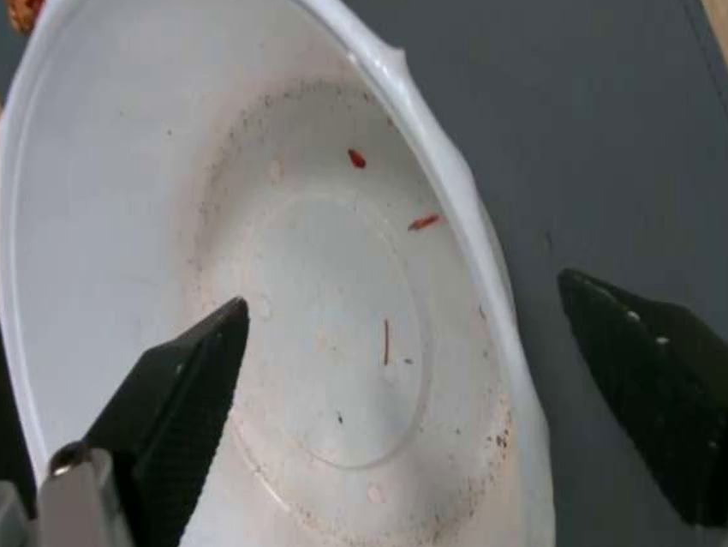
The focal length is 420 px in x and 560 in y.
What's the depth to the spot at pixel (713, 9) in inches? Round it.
5 inches

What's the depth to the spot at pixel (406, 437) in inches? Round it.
8 inches

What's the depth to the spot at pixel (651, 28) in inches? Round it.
6 inches

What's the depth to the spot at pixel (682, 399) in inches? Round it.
3 inches

